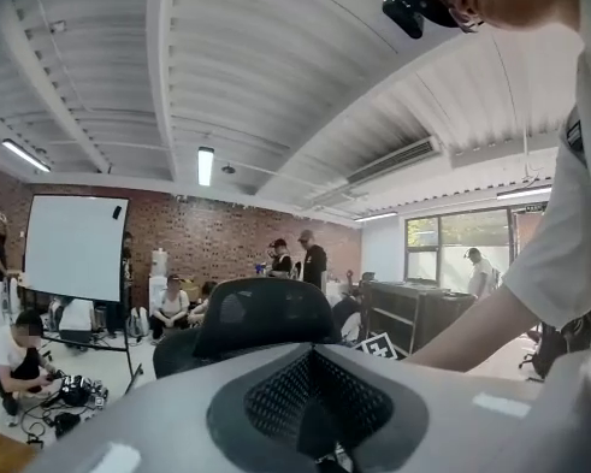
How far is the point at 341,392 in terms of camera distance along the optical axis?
7.3cm

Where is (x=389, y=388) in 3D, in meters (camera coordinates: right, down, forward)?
(0.037, 0.061, 0.053)

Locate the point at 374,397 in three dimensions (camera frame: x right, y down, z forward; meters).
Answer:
(0.032, 0.066, 0.054)

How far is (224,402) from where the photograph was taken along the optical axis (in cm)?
5.0

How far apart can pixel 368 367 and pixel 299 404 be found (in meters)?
0.052

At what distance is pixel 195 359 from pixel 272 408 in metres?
0.395

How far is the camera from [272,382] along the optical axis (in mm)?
70

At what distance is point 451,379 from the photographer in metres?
0.047

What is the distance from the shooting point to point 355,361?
7.9 cm

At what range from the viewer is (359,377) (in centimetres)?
6.4

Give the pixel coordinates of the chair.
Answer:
(261, 312)

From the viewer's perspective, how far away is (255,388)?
6.1 centimetres

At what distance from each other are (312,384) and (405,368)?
5.8cm

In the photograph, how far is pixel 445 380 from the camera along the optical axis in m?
0.047

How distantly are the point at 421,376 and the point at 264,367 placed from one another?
7.4cm
